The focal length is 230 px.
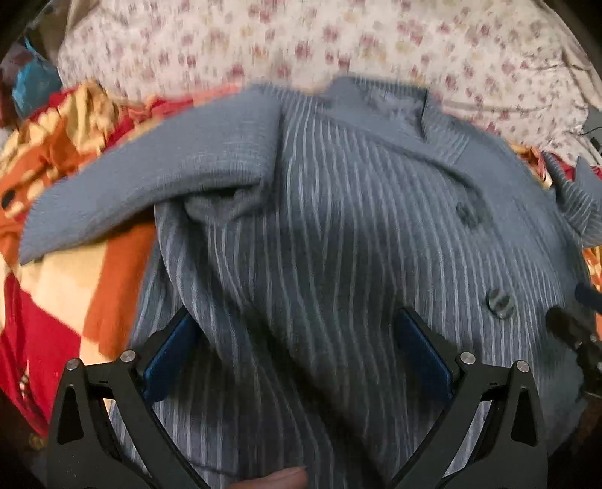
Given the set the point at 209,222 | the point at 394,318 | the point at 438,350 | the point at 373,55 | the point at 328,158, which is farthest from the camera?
the point at 373,55

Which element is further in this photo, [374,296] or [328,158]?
[328,158]

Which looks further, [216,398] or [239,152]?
[239,152]

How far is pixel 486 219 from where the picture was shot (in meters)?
0.132

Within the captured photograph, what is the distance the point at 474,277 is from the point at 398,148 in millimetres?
131

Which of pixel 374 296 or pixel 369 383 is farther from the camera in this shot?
pixel 374 296

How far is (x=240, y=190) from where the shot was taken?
10.8cm

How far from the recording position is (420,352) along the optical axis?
7.8 cm

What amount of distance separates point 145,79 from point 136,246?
1.358 feet

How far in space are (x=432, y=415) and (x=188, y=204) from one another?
16.1cm

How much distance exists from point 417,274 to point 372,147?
0.418 feet

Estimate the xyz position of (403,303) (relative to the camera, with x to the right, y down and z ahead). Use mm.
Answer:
(50, 27, 101)

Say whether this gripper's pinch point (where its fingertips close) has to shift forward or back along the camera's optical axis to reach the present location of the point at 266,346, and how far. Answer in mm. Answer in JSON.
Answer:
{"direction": "back", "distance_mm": 41}

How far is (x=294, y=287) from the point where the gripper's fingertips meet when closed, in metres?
0.029

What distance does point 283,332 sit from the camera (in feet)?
0.306

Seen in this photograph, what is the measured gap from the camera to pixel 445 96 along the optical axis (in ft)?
0.907

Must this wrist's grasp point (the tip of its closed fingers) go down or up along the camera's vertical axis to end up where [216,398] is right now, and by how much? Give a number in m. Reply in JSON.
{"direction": "down", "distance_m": 0.030}

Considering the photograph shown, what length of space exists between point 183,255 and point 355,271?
8.2 cm

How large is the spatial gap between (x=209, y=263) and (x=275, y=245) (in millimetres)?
35

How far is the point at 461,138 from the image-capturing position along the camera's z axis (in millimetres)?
226

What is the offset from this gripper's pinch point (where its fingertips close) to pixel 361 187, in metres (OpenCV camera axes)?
(0.042, -0.075, 0.018)

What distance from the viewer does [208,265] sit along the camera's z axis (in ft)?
0.356

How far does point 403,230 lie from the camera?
0.417 feet

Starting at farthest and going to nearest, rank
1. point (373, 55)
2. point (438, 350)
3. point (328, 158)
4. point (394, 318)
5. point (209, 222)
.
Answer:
point (373, 55) → point (328, 158) → point (209, 222) → point (394, 318) → point (438, 350)

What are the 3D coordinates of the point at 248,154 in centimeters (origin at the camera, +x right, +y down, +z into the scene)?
(-2.4, -4.4, 10.2)

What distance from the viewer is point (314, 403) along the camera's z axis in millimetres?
77

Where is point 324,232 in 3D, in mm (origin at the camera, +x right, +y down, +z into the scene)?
(14, -8, 125)
